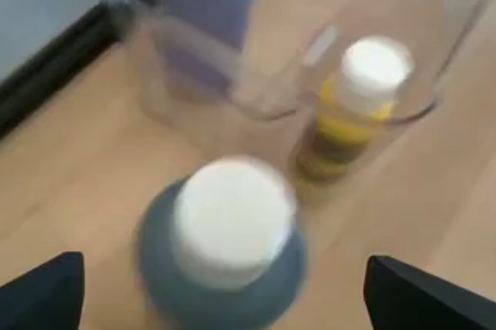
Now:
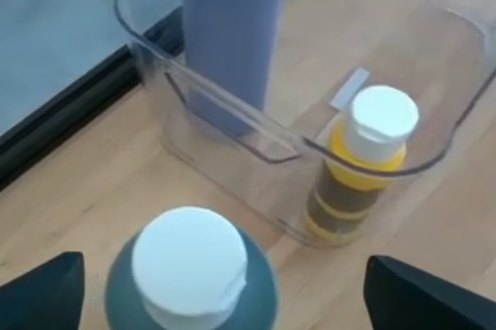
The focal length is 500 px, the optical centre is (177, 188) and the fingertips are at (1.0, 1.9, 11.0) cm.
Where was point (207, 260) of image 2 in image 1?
[250, 215]
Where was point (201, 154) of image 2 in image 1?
[180, 117]
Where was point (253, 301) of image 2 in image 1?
[285, 253]
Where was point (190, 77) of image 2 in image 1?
[176, 33]
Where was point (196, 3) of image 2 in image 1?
out of view
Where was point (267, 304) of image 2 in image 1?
[297, 256]
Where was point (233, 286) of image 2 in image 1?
[275, 239]
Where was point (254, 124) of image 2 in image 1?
[247, 81]
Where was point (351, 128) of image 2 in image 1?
[344, 82]
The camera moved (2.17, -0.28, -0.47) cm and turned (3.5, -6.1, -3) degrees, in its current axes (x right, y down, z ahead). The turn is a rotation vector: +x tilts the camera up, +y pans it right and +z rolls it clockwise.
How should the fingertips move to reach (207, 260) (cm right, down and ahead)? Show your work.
Same point in image 1: (250, 215)
Lens distortion: small
Without the rotation = (250, 215) rotated by (-3.5, 6.1, 3) degrees = (304, 252)
Parallax in x = 304 - 207 = 97 px
Pixels from centre = 304 - 177 = 127 px
Depth = (focal length × move right - pixels from centre × move ahead) / parallax = (500 × 2.17 - 127 × (-0.47)) / 97 = (1085 - (-59.69)) / 97 = 1144.69 / 97 = 11.8 cm
Right of the camera = (x - centre x) × depth / focal length = (207 - 177) × 11.8 / 500 = 0.7 cm
Down from the camera = (y - centre y) × depth / focal length = (260 - 188) × 11.8 / 500 = 1.7 cm
From the fingertips = (right, down, depth) - fingertips = (0.7, 1.7, 11.8) - (1.0, 1.9, 11.0) = (-0.3, -0.2, 0.8) cm
Between the fingers? maybe
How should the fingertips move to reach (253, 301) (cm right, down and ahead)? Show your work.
Same point in image 1: (285, 253)
Lens distortion: small
Without the rotation = (285, 253) rotated by (-3.5, 6.1, 3) degrees = (339, 294)
Parallax in x = 339 - 253 = 86 px
Pixels from centre = 339 - 177 = 162 px
Depth = (focal length × move right - pixels from centre × move ahead) / parallax = (500 × 2.17 - 162 × (-0.47)) / 86 = (1085 - (-76.14)) / 86 = 1161.14 / 86 = 13.5 cm
Right of the camera = (x - centre x) × depth / focal length = (253 - 177) × 13.5 / 500 = 2.1 cm
Down from the camera = (y - centre y) × depth / focal length = (301 - 188) × 13.5 / 500 = 3.1 cm
From the fingertips = (right, down, depth) - fingertips = (2.1, 3.1, 13.5) - (1.0, 1.9, 11.0) = (1.1, 1.2, 2.5) cm
Between the fingers? no
